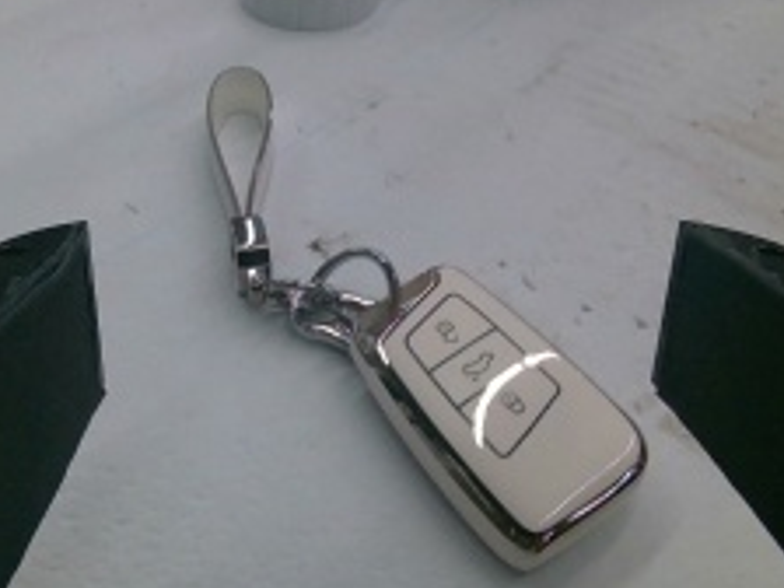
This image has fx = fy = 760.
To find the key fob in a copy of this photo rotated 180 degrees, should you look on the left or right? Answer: left
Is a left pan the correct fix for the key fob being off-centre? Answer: no
